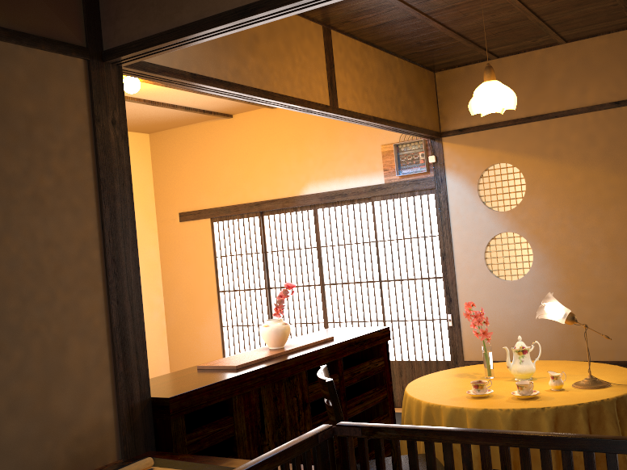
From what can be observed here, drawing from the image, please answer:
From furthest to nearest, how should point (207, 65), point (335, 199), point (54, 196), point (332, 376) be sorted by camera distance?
point (335, 199) > point (332, 376) > point (207, 65) > point (54, 196)

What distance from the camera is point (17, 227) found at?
106 inches

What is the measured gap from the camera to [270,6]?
2.63 m

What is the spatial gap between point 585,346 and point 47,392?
14.6 feet

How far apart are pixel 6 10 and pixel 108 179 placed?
76cm

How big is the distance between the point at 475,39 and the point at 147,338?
188 inches

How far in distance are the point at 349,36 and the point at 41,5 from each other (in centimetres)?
262

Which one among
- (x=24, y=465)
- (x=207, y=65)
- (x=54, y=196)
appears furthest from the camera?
(x=207, y=65)

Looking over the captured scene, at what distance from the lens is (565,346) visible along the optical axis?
589 cm

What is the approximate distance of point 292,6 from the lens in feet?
8.57

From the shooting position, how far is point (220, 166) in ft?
25.4

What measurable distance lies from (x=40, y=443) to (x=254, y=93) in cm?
217

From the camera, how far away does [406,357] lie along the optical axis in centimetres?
859

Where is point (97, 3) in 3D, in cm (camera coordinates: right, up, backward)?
(-93, 100, -310)

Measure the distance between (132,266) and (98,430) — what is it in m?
0.69

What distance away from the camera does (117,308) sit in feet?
9.99

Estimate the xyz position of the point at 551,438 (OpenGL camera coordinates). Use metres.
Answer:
(0.70, -0.60, -2.10)

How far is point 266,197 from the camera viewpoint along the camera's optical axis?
744cm

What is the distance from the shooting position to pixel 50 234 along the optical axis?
281 centimetres

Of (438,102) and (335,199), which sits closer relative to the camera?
(438,102)

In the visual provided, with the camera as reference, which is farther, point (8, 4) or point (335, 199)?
point (335, 199)

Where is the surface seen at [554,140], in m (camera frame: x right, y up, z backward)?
(1.99, 0.78, -5.88)

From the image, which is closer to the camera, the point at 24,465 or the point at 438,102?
the point at 24,465
